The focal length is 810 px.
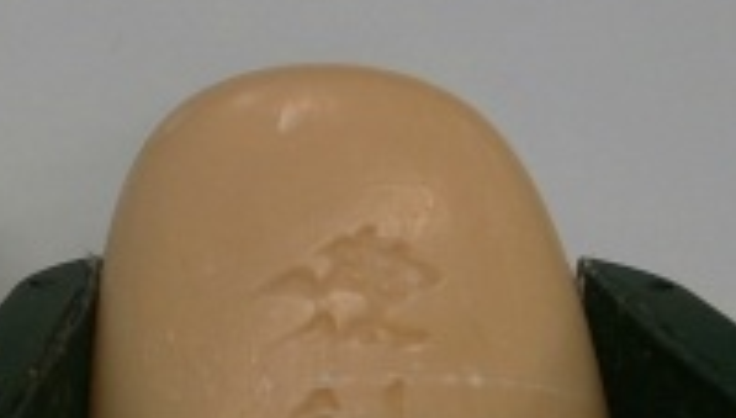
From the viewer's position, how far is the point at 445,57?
10.20 inches

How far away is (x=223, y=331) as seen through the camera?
0.258 ft

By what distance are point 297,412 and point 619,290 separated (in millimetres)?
41

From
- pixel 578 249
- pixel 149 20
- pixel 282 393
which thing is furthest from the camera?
pixel 149 20

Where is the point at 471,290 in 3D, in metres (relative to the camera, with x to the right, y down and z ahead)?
(0.010, 0.009, 0.085)

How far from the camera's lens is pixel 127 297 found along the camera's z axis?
83 mm

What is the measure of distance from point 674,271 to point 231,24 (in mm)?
148

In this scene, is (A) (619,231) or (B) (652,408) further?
(A) (619,231)

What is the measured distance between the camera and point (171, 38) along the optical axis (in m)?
0.247

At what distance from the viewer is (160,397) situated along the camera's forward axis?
0.250ft

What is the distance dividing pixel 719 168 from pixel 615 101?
3.5cm

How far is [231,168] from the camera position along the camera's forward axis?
0.089 metres

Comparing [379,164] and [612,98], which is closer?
[379,164]

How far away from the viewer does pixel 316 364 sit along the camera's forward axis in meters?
0.077

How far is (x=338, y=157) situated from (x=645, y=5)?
22.8 centimetres

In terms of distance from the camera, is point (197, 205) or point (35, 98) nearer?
point (197, 205)

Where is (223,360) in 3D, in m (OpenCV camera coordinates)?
(-0.014, 0.015, 0.077)

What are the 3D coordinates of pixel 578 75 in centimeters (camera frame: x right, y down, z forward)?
(6.4, -4.0, 26.3)

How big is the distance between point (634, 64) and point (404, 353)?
0.214 meters

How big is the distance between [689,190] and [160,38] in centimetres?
16.1

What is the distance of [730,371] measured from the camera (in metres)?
0.077

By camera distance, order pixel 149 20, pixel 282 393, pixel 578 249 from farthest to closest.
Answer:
1. pixel 149 20
2. pixel 578 249
3. pixel 282 393

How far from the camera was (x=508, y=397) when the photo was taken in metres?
0.080
